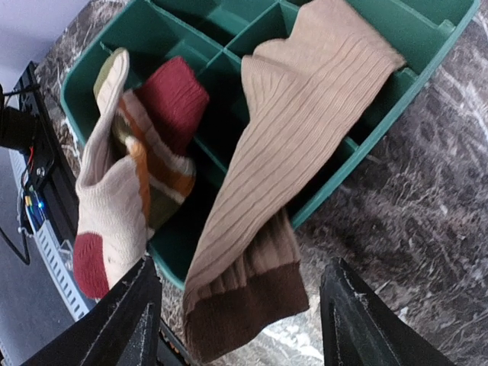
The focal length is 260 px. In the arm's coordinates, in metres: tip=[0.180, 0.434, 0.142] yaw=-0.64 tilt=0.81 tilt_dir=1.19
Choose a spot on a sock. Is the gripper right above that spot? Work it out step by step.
Sock: pixel (173, 98)
Spot straight below the gripper: (261, 262)
Offset right in the picture ≈ -0.052 m
Offset up in the picture ≈ 0.092 m
Picture right, in the arm's axes = (cos(yaw), sin(yaw)) = (cos(-0.64), sin(-0.64)) = (0.802, -0.597)
Picture up, in the arm's axes = (-sin(yaw), cos(yaw)) = (0.597, 0.802)
Move = offset right × picture right + offset up × picture up = -0.052 × (0.802, -0.597) + 0.092 × (0.597, 0.802) = (0.013, 0.105) m
New position = tip + move = (0.180, 0.434) + (0.013, 0.105) = (0.193, 0.539) m
Distance to move = √(0.013² + 0.105²) = 0.106 m
Lined up (within 0.02 m)? 0.106 ≥ 0.02, so no
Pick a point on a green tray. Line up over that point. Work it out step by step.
Green tray: pixel (436, 26)
Spot straight below the gripper: (261, 262)
Offset right in the picture ≈ 0.128 m
Offset up in the picture ≈ 0.145 m
Picture right, in the arm's axes = (cos(yaw), sin(yaw)) = (cos(-0.64), sin(-0.64)) = (0.802, -0.597)
Picture up, in the arm's axes = (-sin(yaw), cos(yaw)) = (0.597, 0.802)
Move = offset right × picture right + offset up × picture up = 0.128 × (0.802, -0.597) + 0.145 × (0.597, 0.802) = (0.189, 0.040) m
New position = tip + move = (0.180, 0.434) + (0.189, 0.040) = (0.369, 0.474) m
Distance to move = √(0.189² + 0.040²) = 0.193 m
Lined up already (within 0.02 m)? 0.193 ≥ 0.02, so no
